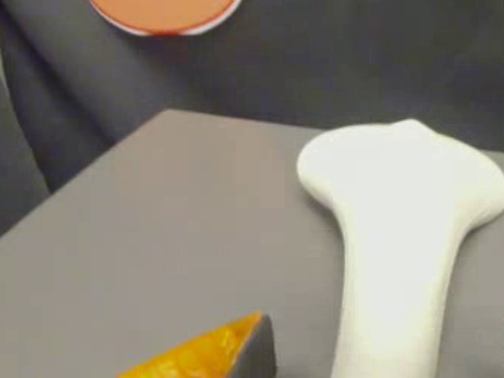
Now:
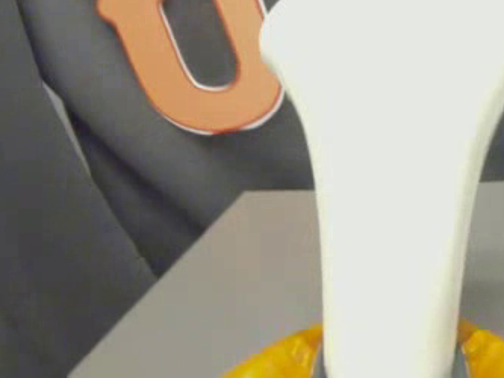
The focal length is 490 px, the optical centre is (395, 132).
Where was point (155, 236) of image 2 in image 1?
[58, 147]
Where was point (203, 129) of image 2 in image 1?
[136, 27]
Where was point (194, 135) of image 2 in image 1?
[124, 33]
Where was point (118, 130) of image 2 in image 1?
[41, 23]
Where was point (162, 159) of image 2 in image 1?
[83, 58]
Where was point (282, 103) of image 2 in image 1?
[236, 9]
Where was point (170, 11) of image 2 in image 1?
out of view
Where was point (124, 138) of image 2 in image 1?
[46, 33]
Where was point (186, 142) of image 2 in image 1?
[114, 41]
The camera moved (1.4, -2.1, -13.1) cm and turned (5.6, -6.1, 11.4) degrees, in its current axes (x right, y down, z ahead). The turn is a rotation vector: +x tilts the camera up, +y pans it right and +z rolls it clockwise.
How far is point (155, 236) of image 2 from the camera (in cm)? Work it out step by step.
Match in image 1: (58, 147)
Lens distortion: too large to triangulate
Depth: about 80.0 cm
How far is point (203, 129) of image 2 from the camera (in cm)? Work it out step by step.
Match in image 1: (136, 27)
Lens distortion: too large to triangulate
Depth: about 70.6 cm
